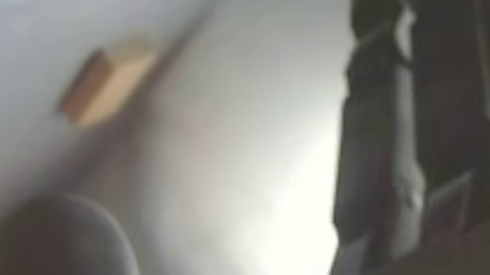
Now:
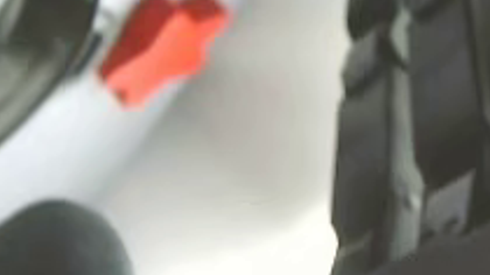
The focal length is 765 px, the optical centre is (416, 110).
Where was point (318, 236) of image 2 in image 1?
hidden
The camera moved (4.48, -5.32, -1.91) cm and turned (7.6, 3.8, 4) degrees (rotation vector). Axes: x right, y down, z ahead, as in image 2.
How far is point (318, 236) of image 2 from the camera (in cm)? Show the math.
Match in image 1: hidden, so can't triangulate
Depth ≈ 42.3 cm
